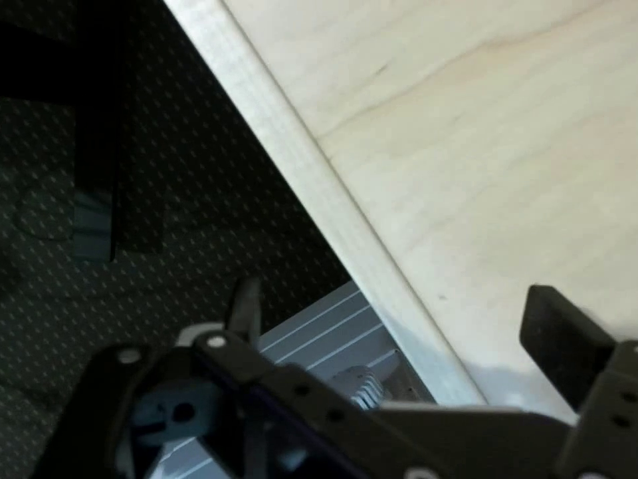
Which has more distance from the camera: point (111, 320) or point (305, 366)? point (111, 320)
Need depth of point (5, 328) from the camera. 101.3 centimeters
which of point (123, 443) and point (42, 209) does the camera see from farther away point (42, 209)
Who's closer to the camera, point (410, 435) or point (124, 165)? point (410, 435)
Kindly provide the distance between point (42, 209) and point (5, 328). 28.1 centimeters
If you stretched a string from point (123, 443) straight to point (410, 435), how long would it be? 5.1 centimeters
